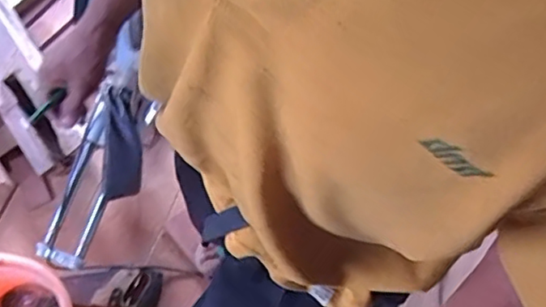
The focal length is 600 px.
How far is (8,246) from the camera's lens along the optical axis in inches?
53.54

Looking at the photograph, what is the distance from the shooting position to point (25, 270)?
117.5 cm

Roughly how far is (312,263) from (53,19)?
50.74 inches

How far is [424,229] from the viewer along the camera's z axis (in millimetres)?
332

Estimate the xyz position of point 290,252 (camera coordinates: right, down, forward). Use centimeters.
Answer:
(1.2, 7.4, 44.9)

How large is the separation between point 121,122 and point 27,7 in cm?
51.7

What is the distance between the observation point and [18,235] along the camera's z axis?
53.98 inches

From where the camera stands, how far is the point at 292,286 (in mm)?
562

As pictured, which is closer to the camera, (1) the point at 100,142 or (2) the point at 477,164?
(2) the point at 477,164

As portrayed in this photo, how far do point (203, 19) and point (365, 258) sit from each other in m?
0.279

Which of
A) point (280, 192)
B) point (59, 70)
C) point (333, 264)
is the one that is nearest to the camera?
point (280, 192)

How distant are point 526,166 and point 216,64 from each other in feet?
0.514

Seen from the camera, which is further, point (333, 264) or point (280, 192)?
point (333, 264)

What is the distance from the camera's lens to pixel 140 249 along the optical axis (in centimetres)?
138.7

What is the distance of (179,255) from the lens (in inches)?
54.81

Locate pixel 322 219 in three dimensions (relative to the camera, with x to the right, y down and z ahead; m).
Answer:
(0.032, 0.044, 0.407)

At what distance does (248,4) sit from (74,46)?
43.0 centimetres

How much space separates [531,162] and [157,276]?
1212 millimetres

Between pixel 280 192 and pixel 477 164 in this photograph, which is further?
pixel 280 192

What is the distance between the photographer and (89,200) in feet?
4.599

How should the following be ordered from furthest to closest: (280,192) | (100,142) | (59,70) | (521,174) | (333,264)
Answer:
(100,142)
(59,70)
(333,264)
(280,192)
(521,174)

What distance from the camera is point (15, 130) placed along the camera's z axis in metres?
1.295

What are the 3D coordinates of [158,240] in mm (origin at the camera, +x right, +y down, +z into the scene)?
(-275, 210, 1401)
